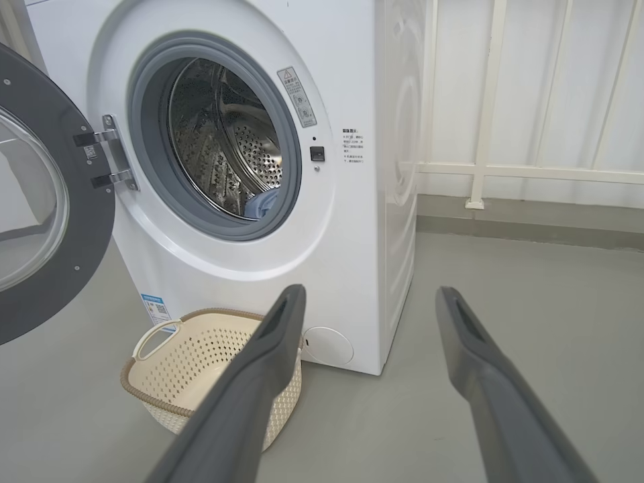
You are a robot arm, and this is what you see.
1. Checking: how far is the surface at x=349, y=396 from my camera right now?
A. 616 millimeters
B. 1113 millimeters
A
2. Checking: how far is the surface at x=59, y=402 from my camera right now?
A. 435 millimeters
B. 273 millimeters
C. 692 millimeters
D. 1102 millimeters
C
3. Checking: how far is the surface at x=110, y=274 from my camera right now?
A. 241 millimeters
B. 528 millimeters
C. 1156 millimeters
C
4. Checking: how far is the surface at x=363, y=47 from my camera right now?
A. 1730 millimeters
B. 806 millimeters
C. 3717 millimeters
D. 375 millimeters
D
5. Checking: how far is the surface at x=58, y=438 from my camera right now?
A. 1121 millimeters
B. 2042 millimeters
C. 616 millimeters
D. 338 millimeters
C
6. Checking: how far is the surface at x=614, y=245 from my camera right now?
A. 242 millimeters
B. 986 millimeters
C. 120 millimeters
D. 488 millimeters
B
